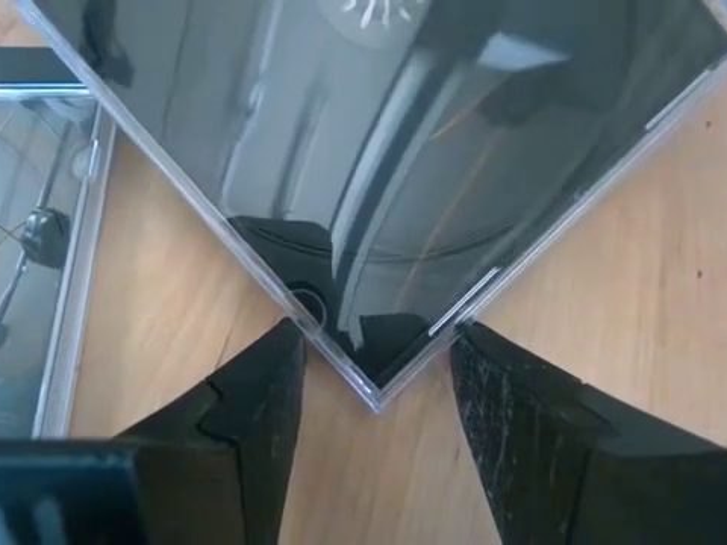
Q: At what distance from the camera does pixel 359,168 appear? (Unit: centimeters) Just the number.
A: 12.1
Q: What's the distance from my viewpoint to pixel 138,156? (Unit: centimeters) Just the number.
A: 12.6
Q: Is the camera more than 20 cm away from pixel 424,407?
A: Nope
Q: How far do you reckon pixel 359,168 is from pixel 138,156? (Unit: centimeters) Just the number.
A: 5.9
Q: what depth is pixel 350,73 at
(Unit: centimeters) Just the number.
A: 12.6
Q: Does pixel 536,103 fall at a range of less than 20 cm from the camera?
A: Yep
